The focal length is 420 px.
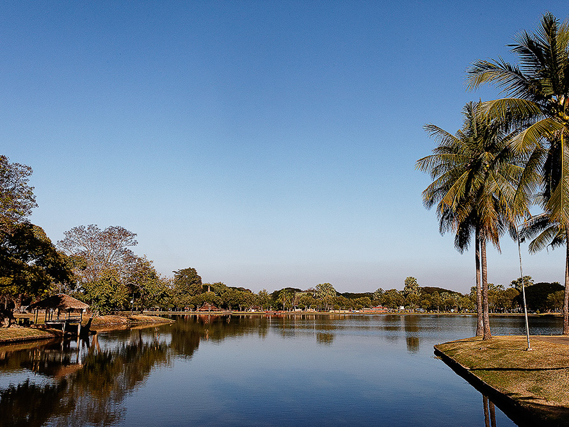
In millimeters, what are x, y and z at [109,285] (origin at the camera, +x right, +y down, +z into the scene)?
(-25630, 10599, 62033)

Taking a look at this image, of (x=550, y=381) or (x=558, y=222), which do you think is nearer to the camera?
(x=550, y=381)

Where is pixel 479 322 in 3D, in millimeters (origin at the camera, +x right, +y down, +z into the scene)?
(15341, 8546, 32230)

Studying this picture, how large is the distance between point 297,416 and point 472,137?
22509 mm

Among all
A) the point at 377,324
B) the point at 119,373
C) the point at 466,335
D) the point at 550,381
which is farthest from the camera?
the point at 377,324

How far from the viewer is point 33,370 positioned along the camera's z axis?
24.4 m

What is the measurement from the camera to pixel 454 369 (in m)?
24.7

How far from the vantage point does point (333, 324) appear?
258 ft

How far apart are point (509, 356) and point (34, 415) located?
20842 millimetres

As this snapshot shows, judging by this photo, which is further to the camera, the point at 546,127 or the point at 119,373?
the point at 119,373

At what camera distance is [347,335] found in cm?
5135

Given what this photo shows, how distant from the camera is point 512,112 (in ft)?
55.0

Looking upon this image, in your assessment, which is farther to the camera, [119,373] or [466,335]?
[466,335]

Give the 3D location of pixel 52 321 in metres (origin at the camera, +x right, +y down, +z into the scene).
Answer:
(-24.99, 11.66, 45.84)

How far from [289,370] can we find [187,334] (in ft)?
93.6

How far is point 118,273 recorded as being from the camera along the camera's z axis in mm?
73179

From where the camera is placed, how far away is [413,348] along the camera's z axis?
1434 inches

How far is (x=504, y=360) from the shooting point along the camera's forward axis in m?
20.3

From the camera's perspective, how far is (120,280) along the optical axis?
6987 centimetres

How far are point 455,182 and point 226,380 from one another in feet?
63.6

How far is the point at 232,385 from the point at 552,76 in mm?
20092

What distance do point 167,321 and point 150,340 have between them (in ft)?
120

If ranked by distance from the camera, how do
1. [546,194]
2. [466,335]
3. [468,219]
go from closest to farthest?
[546,194] < [468,219] < [466,335]
